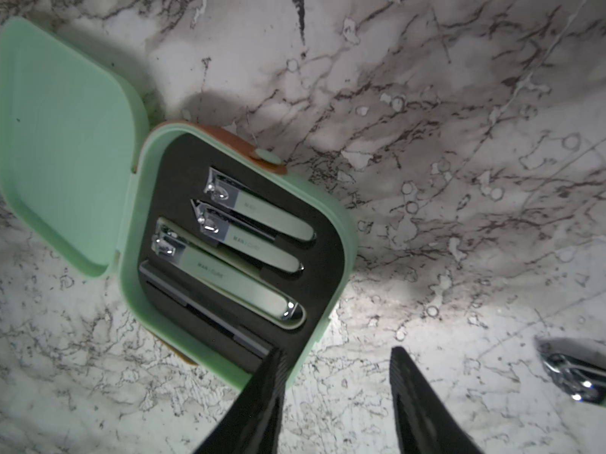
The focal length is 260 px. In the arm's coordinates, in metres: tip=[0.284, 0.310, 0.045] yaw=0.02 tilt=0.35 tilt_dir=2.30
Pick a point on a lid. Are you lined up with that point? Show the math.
Lid: at (63, 149)
Going straight down, the gripper lands at: (357, 314)
Offset right in the image: about -0.175 m
Offset up in the image: about 0.076 m
Image right, in the arm's axes = (cos(yaw), sin(yaw)) = (cos(0.02), sin(0.02)) = (1.000, 0.020)
Image up, in the arm's axes = (-sin(yaw), cos(yaw)) = (-0.020, 1.000)
Move = offset right * image right + offset up * image up = -0.175 * (1.000, 0.020) + 0.076 * (-0.020, 1.000) = (-0.177, 0.072) m
New position = tip + move = (0.284, 0.310) + (-0.177, 0.072) = (0.107, 0.382) m
Distance to move = sqrt((-0.177)^2 + 0.072^2) = 0.191 m
Lined up (within 0.02 m)? 0.191 >= 0.02, so no
